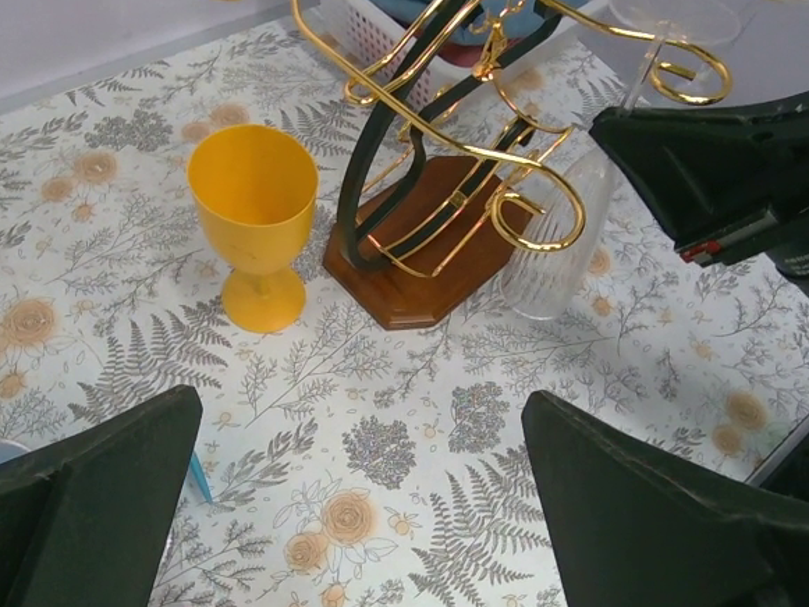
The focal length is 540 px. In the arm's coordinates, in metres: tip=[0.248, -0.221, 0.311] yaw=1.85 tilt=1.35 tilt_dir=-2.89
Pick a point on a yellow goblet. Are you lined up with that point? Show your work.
Yellow goblet: pixel (251, 174)
Spot straight below the gripper: (306, 532)
Offset right in the image: about -0.057 m
Offset up in the image: about 0.225 m
Image right, in the arm's axes = (cos(yaw), sin(yaw)) = (cos(1.85), sin(1.85)) = (-0.276, 0.961)
Image up, in the arm's axes = (-sin(yaw), cos(yaw)) = (-0.961, -0.276)
Move = offset right * image right + offset up * image up = -0.057 * (-0.276, 0.961) + 0.225 * (-0.961, -0.276) = (-0.200, -0.117) m
New position = tip + move = (0.248, -0.221) + (-0.200, -0.117) = (0.048, -0.338) m
Distance to move = sqrt((-0.200)^2 + (-0.117)^2) = 0.232 m
Lined up (within 0.02 m)? 0.232 >= 0.02, so no
